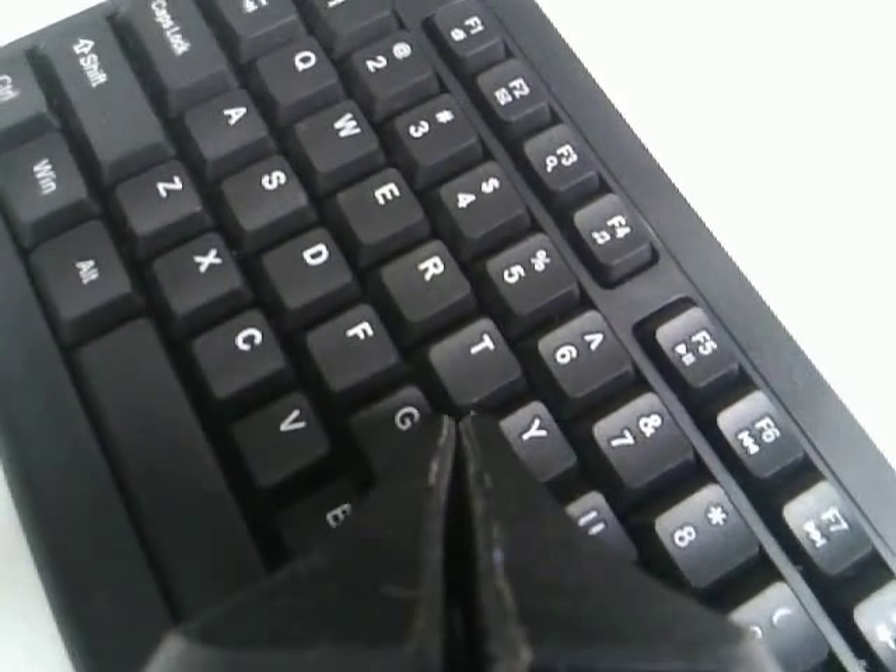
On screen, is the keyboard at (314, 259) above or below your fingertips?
Above.
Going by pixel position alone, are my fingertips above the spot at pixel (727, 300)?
No.
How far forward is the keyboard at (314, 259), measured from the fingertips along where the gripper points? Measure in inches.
1.3 in.
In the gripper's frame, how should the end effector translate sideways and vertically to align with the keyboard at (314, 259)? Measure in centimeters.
2.8 cm left and 3.5 cm up.
